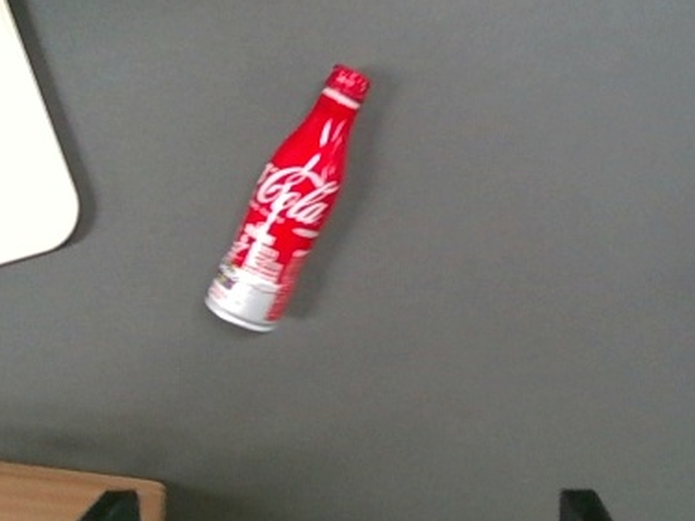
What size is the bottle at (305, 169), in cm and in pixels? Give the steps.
True span ~ 18.8 cm
Opposite edges: (236, 325), (351, 68)
Span in pixels = sqrt((351 - 236)**2 + (325 - 68)**2) = 282 px
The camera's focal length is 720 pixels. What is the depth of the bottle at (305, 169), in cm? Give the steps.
Distance from the camera = focal length * true span / span in pixels = 720 * 18.8 / 282 = 48.0 cm
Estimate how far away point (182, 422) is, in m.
0.544
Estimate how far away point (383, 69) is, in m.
0.502
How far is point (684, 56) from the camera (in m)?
0.506
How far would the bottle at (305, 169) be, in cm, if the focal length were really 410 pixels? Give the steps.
Distance from the camera = focal length * true span / span in pixels = 410 * 18.8 / 282 = 27.3 cm
